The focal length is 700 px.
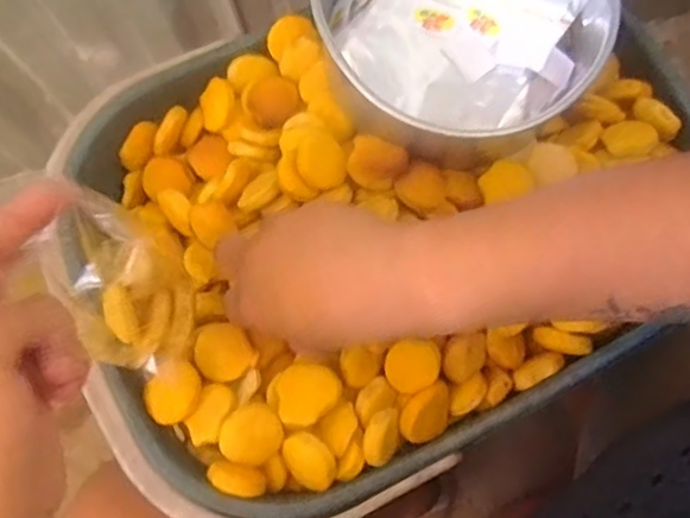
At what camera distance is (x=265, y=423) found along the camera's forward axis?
383 millimetres

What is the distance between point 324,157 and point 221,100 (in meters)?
0.095

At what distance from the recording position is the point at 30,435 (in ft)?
0.869

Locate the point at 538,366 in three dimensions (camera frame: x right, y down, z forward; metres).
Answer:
(0.110, 0.060, 0.393)

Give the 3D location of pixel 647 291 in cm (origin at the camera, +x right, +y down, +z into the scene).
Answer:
(12.5, 1.3, 28.3)

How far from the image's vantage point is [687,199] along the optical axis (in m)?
0.266

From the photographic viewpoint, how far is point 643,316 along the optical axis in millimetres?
294

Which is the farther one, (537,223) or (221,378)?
(221,378)

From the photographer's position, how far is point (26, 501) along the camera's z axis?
0.852 feet

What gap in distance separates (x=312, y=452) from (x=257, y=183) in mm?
164

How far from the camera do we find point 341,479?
0.381 meters

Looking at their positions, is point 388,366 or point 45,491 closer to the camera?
point 45,491

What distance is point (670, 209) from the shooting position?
268mm

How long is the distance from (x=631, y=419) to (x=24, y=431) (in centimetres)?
40.7

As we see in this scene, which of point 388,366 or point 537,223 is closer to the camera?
point 537,223

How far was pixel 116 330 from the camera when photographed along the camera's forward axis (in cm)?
36.2

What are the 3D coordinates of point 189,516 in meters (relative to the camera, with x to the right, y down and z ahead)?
(-0.079, 0.132, 0.376)

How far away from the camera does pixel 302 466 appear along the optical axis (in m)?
0.378

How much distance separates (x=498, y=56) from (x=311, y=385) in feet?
0.709

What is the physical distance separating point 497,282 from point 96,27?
0.509 meters

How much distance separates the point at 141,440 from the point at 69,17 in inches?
16.38
